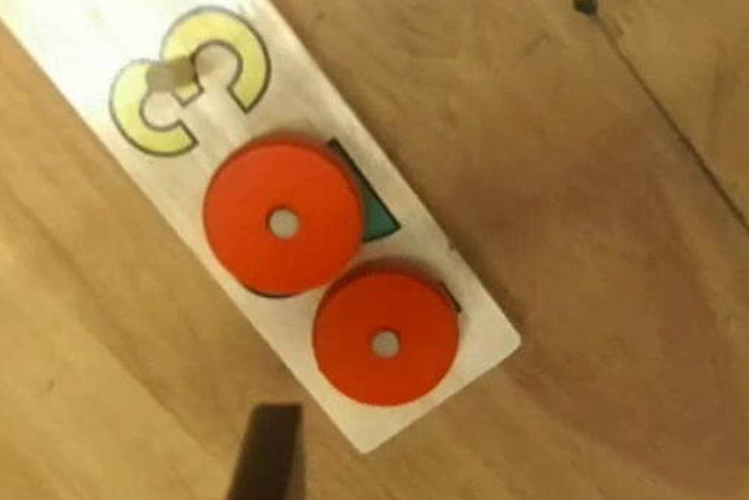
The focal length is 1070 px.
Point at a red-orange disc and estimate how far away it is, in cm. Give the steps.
Pixel: (383, 336)
Edge pixels: (312, 337), (459, 337)
Apparent size = 459 - 312 = 147 px
Real size ~ 3.6 cm
Depth = focal length * real size / apparent size = 1070 * 3.6 / 147 = 26.2 cm
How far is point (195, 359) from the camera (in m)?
0.29
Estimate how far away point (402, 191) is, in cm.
27.2
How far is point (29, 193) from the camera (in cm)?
27.2
